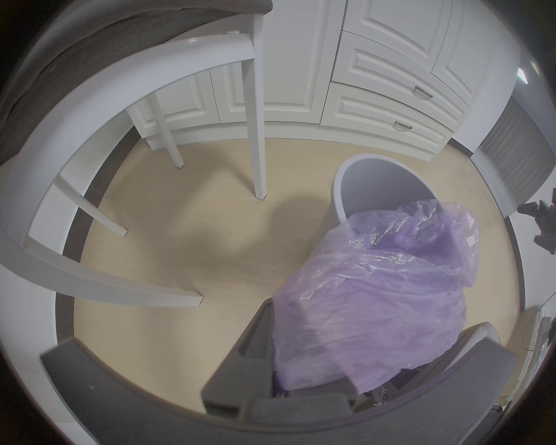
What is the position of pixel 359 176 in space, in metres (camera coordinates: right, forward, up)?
(0.144, 0.240, 0.082)

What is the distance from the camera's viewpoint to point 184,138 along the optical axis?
554mm

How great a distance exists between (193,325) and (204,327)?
0.087 feet

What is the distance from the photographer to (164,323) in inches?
10.62

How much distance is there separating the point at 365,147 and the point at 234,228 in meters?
0.700

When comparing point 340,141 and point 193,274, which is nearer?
point 193,274

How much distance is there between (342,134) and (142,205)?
85.7 cm

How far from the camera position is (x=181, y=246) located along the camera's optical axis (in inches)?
14.49

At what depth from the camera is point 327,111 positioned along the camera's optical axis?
0.480m

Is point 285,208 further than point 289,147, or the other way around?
point 289,147

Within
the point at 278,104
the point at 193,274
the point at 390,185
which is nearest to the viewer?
the point at 390,185

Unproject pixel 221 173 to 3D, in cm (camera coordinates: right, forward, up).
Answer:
(-20.2, 49.7, 17.7)

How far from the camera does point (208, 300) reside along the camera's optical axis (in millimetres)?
310

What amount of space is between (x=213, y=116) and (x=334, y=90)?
1.509 ft

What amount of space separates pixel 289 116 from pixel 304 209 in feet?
1.234

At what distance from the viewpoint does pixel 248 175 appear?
19.53 inches

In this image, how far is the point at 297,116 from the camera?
503 mm

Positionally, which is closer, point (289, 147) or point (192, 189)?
point (192, 189)

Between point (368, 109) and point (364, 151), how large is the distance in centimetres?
20.2

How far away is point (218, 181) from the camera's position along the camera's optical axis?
0.479m

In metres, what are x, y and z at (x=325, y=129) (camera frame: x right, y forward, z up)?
(0.202, 0.560, 0.400)

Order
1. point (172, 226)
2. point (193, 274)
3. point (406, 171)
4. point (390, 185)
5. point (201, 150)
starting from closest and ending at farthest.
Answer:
point (406, 171), point (390, 185), point (193, 274), point (172, 226), point (201, 150)

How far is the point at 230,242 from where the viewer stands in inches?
15.06
